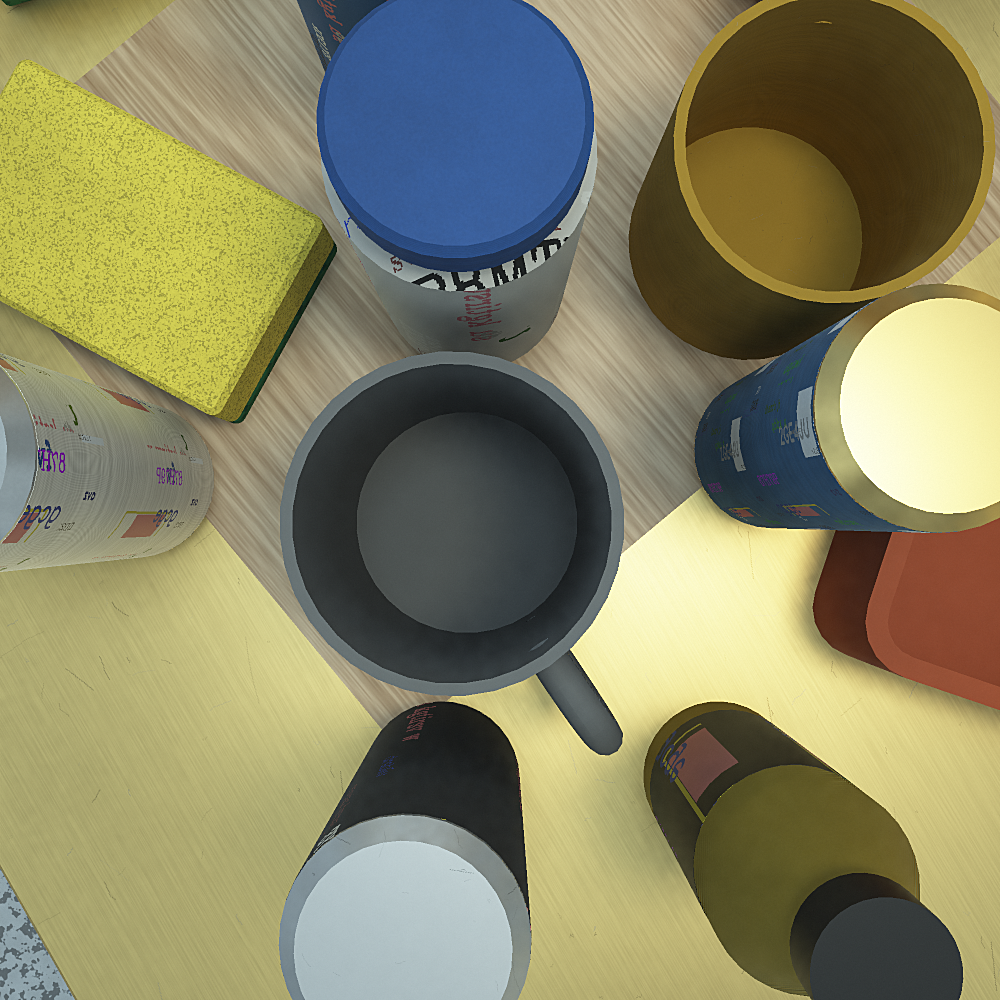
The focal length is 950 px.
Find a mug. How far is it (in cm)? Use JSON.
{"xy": [457, 531], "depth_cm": 32.7}
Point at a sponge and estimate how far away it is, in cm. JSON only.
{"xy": [148, 245], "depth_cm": 30.3}
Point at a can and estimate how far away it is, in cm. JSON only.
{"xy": [417, 871], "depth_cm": 19.6}
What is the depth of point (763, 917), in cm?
21.1
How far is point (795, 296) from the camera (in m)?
0.246
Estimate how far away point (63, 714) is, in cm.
33.0
